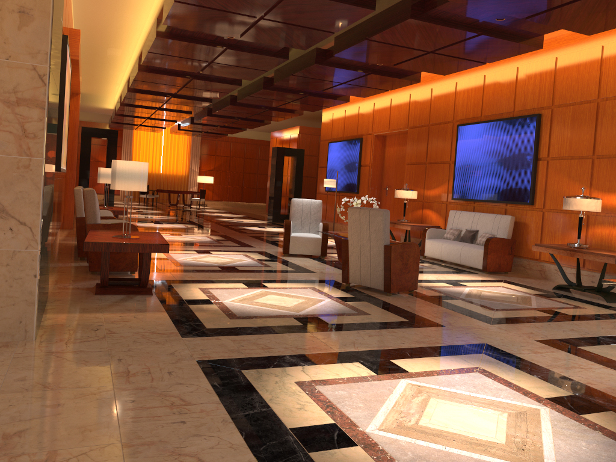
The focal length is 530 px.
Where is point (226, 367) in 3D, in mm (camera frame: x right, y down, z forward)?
(-497, 960, 3249)

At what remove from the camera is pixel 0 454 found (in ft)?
6.79

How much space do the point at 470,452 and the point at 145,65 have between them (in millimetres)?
10177

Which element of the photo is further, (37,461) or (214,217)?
(214,217)

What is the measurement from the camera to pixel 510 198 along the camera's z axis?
8.89 m

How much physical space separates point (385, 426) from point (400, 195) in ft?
27.3

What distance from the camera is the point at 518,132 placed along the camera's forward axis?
8.79 m

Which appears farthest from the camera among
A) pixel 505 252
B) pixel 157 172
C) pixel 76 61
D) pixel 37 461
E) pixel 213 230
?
pixel 157 172

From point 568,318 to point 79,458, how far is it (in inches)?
191

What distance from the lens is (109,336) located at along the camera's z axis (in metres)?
3.71

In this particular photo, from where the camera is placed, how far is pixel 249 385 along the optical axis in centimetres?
297

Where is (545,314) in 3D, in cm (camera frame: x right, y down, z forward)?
(246, 109, 554)

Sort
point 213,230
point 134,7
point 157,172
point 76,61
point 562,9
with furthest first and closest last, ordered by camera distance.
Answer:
point 157,172 > point 213,230 > point 134,7 > point 76,61 > point 562,9

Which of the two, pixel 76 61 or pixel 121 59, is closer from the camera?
pixel 76 61

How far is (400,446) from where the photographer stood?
2.37 meters

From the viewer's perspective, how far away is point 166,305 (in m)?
4.76

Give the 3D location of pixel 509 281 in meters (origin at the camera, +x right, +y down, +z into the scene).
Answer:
(2.92, 1.04, 7.71)

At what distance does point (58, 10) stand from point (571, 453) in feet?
13.9

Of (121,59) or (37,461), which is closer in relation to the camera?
(37,461)

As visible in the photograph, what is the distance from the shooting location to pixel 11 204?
11.2 ft

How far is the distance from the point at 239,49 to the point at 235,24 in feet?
4.67

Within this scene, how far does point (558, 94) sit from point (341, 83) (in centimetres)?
411

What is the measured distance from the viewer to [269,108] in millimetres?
14884
